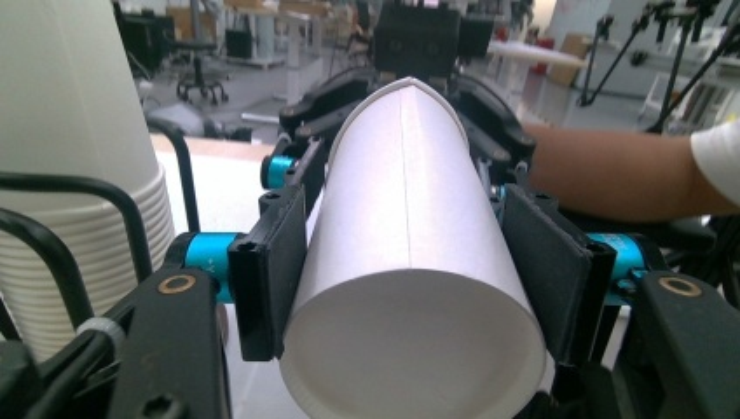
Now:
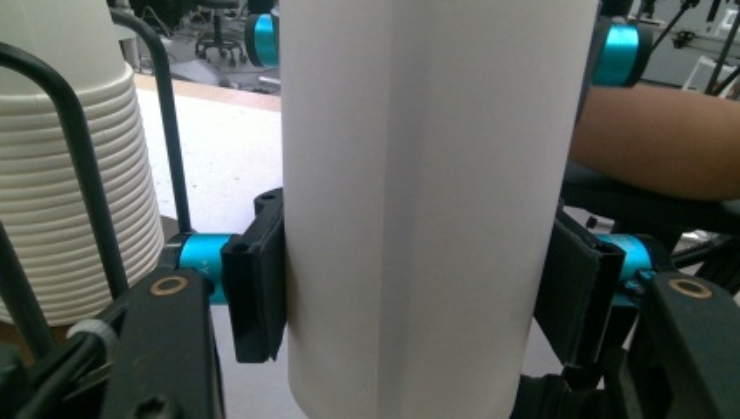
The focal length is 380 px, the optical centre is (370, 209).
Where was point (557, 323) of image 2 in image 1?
on the gripper
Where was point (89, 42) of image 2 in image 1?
[137, 157]
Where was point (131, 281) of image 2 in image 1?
hidden
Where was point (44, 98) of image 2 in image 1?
[109, 206]
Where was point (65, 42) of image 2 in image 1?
[122, 162]
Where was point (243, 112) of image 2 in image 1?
[237, 166]
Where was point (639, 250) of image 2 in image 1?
on the gripper
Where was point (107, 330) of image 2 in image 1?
on the gripper
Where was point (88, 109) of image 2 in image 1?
[136, 208]
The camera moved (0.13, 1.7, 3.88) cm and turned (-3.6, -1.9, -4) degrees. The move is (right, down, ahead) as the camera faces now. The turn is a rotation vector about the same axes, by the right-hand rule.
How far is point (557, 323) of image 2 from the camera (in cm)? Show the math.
Same point in image 1: it moves with the camera, so can't triangulate
Estimated depth ≈ 8.1 cm
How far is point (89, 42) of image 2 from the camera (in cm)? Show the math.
Same point in image 1: (137, 157)
Lens distortion: small
With the camera's turn undone = (137, 157) rotated by (3.6, 1.9, 4) degrees = (156, 118)
Disparity in y = 118 - 42 = 76 px
Pixels from centre = 118 - 209 = -91 px
Depth = (focal length * move down - pixels from centre * move ahead) / disparity = (380 * 1.7 - (-91) * 3.88) / 76 = (646 - (-353.08)) / 76 = 999.08 / 76 = 13.1 cm
